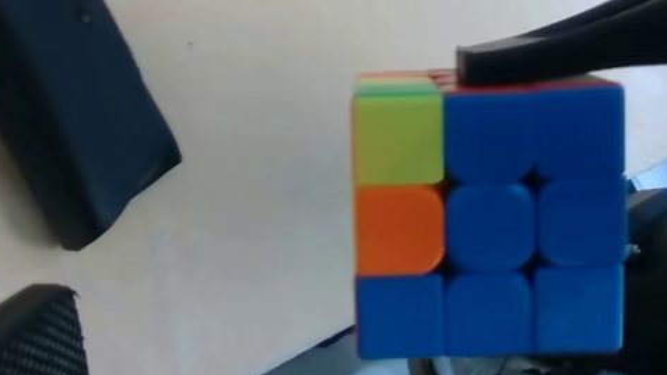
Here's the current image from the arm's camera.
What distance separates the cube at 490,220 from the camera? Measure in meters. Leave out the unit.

0.154

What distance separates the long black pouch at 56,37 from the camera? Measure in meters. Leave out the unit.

0.362

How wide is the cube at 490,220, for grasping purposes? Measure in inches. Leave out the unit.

1.9

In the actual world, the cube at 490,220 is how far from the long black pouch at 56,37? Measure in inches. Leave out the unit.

10.7

